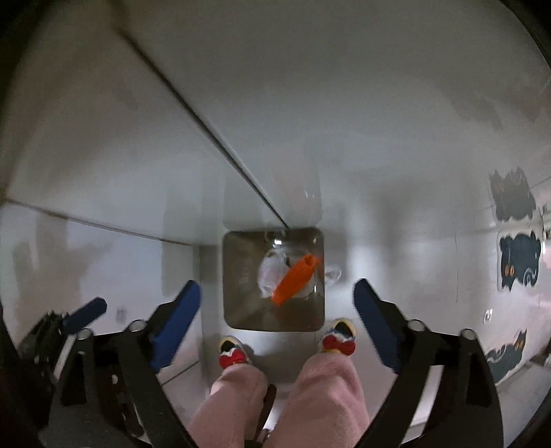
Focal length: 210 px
Need depth of the spot at (x=273, y=317) from the camera. [millimeters]
388
Say which is nearer to the lens: the spot at (x=198, y=76) or the spot at (x=242, y=370).
spot at (x=198, y=76)
Which one is more in the foreground, the spot at (x=432, y=200) or the spot at (x=118, y=270)?
spot at (x=432, y=200)
Which is the far one, the spot at (x=338, y=155) or the spot at (x=249, y=276)?
spot at (x=249, y=276)
What's the spatial distance between the spot at (x=432, y=200) and the spot at (x=198, y=76), in millimeters?
278
